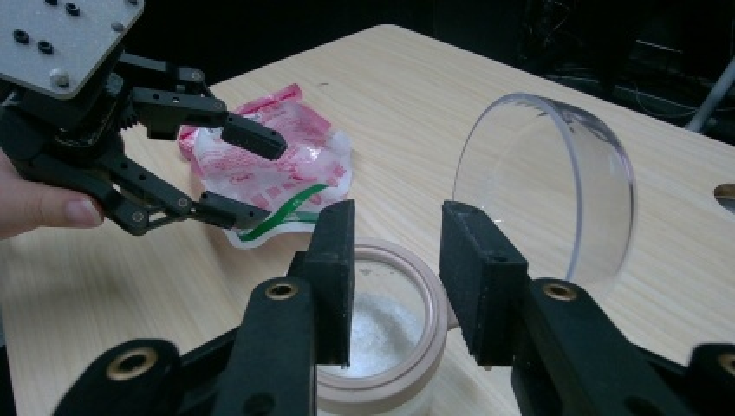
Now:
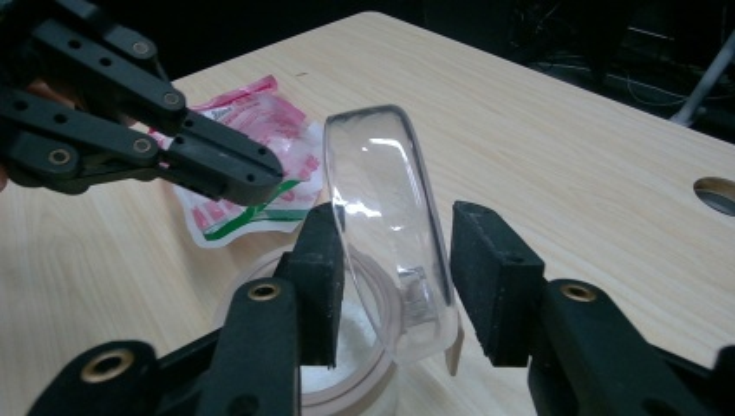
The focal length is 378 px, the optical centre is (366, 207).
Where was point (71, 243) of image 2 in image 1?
[109, 243]
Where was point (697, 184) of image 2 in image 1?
[717, 191]
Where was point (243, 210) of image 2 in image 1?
[275, 212]
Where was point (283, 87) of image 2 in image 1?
[306, 96]
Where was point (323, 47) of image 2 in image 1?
[342, 58]
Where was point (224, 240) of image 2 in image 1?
[257, 241]
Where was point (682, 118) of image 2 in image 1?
[693, 129]
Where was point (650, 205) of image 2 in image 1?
[671, 210]
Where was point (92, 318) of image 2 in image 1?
[132, 314]
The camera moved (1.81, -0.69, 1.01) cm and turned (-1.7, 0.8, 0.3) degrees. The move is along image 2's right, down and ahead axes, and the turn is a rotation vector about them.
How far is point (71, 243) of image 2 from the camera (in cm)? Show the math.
In image 1: (109, 243)
Lens distortion: small
Corrected for the turn = (109, 243) rotated by (1.7, -0.8, -0.3) degrees = (102, 233)
Disparity in x = 102 - 71 = 31 px
Pixels from centre = 102 - 366 = -264 px
Depth = (focal length · move right - pixels from centre · move ahead) / disparity = (378 · 1.81 - (-264) · 1.01) / 31 = (684.18 - (-266.64)) / 31 = 950.82 / 31 = 30.7 cm
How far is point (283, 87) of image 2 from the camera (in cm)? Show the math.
In image 1: (306, 96)
Lens distortion: small
Corrected for the turn = (306, 96) rotated by (1.7, -0.8, -0.3) degrees = (299, 84)
Disparity in x = 299 - 283 = 16 px
Pixels from centre = 299 - 366 = -67 px
Depth = (focal length · move right - pixels from centre · move ahead) / disparity = (378 · 1.81 - (-67) · 1.01) / 16 = (684.18 - (-67.67)) / 16 = 751.85 / 16 = 47.0 cm
